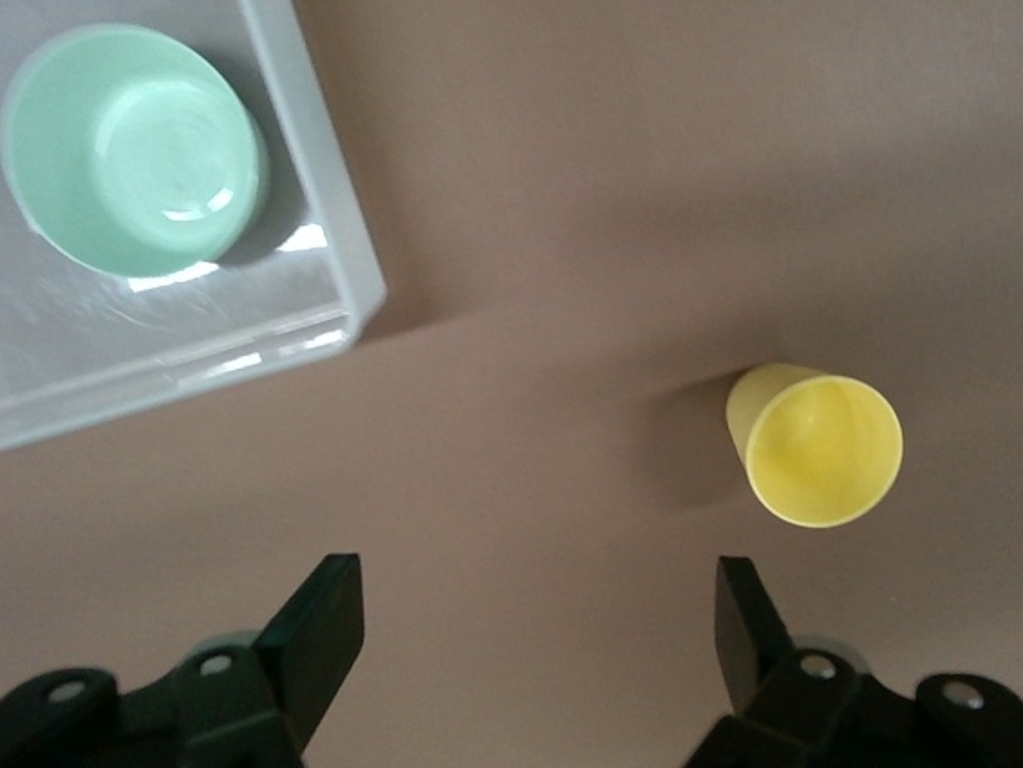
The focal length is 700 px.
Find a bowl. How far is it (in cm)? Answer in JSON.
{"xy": [132, 152], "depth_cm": 38.3}
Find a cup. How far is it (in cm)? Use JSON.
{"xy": [816, 432], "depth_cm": 41.0}
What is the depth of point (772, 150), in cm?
39.2
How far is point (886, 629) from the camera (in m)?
0.447
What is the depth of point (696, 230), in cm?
39.8
